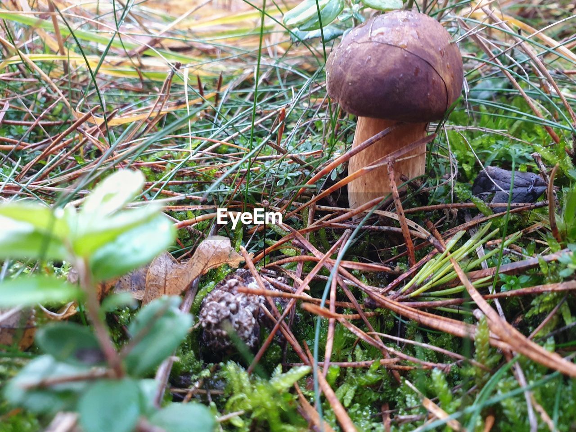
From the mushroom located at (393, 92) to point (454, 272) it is 6.9 centimeters.
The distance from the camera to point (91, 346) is 12.7 centimeters.
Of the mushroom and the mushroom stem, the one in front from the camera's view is the mushroom.
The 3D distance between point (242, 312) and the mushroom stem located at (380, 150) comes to 9.7 centimeters.
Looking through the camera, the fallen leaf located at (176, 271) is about 20.1 centimeters away.
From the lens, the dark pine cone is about 18.8 centimeters away.
